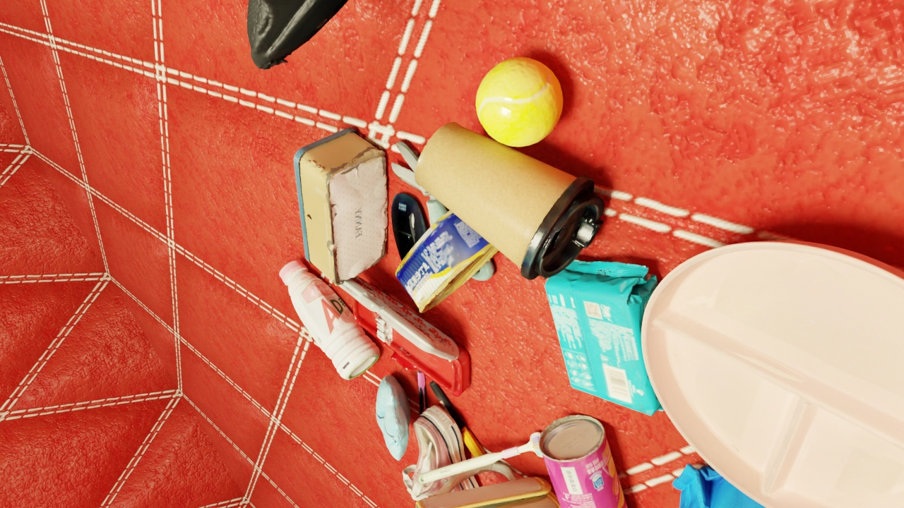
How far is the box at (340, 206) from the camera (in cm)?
74.1
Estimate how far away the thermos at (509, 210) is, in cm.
52.1
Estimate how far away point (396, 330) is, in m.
0.784
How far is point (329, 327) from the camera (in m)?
0.935
